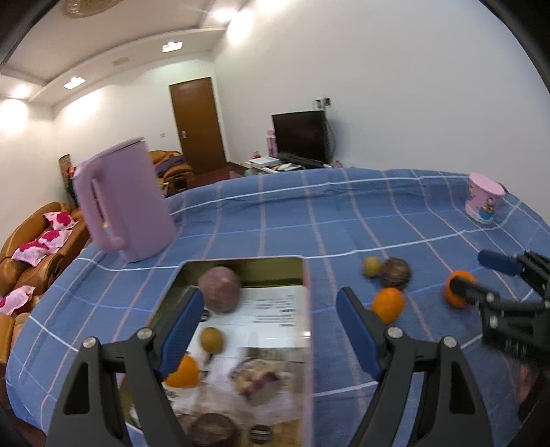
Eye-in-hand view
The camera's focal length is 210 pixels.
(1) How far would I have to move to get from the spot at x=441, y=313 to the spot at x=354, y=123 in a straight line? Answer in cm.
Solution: 149.3 centimeters
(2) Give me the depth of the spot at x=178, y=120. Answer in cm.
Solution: 337.5 centimeters
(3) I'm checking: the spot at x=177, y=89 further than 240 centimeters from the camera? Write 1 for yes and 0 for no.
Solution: 1
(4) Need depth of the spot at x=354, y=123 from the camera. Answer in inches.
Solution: 50.3 inches
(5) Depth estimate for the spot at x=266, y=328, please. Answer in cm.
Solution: 19.8 centimeters
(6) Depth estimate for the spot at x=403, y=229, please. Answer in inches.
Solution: 12.1 inches
